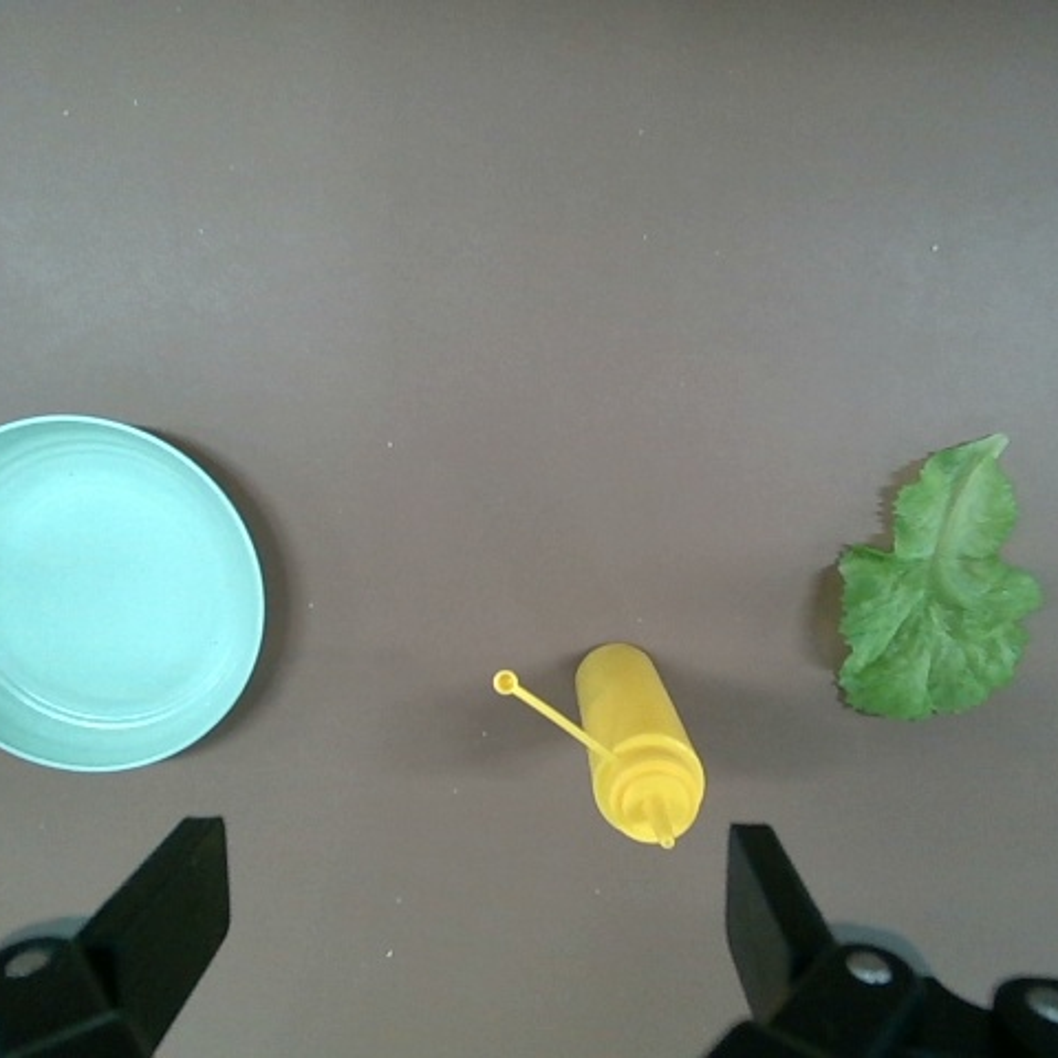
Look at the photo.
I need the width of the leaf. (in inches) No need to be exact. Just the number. 4
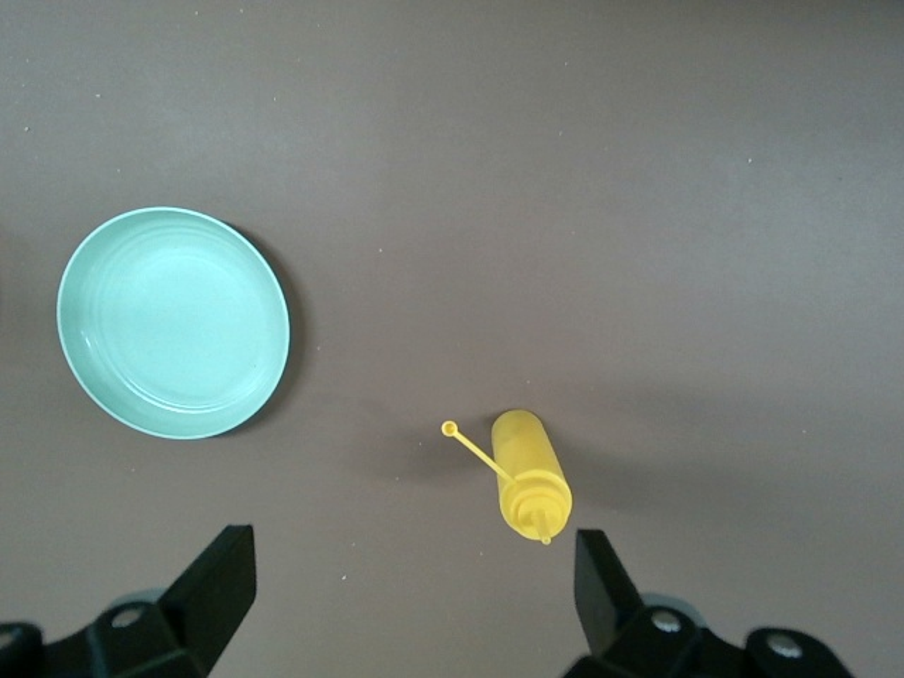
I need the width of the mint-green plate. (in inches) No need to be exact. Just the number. 8
